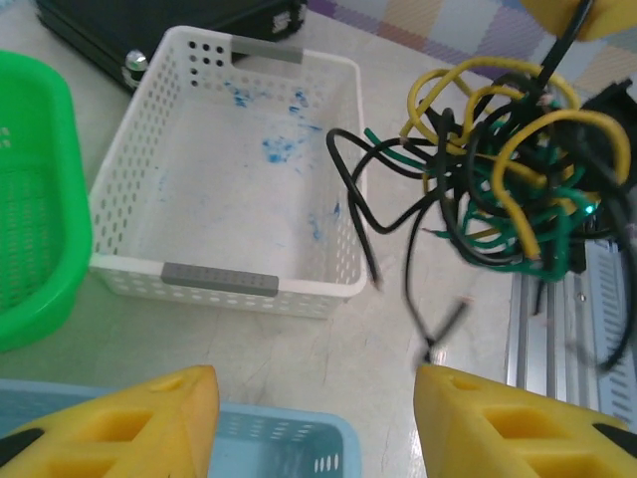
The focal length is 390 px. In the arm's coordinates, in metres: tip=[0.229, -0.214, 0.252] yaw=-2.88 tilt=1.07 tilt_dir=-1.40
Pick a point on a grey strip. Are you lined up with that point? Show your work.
Grey strip: pixel (175, 274)
Spot straight below the gripper: (264, 472)
Error right in the picture ≈ -0.071 m
Error up in the picture ≈ 0.109 m
Picture right, in the arm's axes = (cos(yaw), sin(yaw)) = (cos(-2.88), sin(-2.88)) = (-0.966, -0.259)
Picture up, in the arm's axes = (-sin(yaw), cos(yaw)) = (0.259, -0.966)
Move = error right * picture right + error up * picture up = -0.071 * (-0.966, -0.259) + 0.109 * (0.259, -0.966) = (0.097, -0.087) m
Target = tip + move = (0.229, -0.214) + (0.097, -0.087) = (0.326, -0.301) m
Length of the move = sqrt(0.097^2 + (-0.087)^2) = 0.130 m
Lined up (within 0.02 m)? 0.130 >= 0.02, so no
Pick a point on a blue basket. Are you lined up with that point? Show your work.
Blue basket: pixel (262, 442)
Spot straight below the gripper: (264, 472)
Error right in the picture ≈ -0.003 m
Error up in the picture ≈ 0.018 m
Picture right, in the arm's axes = (cos(yaw), sin(yaw)) = (cos(-2.88), sin(-2.88)) = (-0.966, -0.259)
Picture up, in the arm's axes = (-sin(yaw), cos(yaw)) = (0.259, -0.966)
Move = error right * picture right + error up * picture up = -0.003 * (-0.966, -0.259) + 0.018 * (0.259, -0.966) = (0.008, -0.017) m
Target = tip + move = (0.229, -0.214) + (0.008, -0.017) = (0.237, -0.231) m
Length of the move = sqrt(0.008^2 + (-0.017)^2) = 0.019 m
Lined up (within 0.02 m)? 0.019 < 0.02, so yes
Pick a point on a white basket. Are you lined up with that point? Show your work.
White basket: pixel (220, 196)
Spot straight below the gripper: (264, 472)
Error right in the picture ≈ -0.061 m
Error up in the picture ≈ 0.246 m
Picture right, in the arm's axes = (cos(yaw), sin(yaw)) = (cos(-2.88), sin(-2.88)) = (-0.966, -0.259)
Picture up, in the arm's axes = (-sin(yaw), cos(yaw)) = (0.259, -0.966)
Move = error right * picture right + error up * picture up = -0.061 * (-0.966, -0.259) + 0.246 * (0.259, -0.966) = (0.123, -0.222) m
Target = tip + move = (0.229, -0.214) + (0.123, -0.222) = (0.352, -0.436) m
Length of the move = sqrt(0.123^2 + (-0.222)^2) = 0.254 m
Lined up (within 0.02 m)? 0.254 >= 0.02, so no
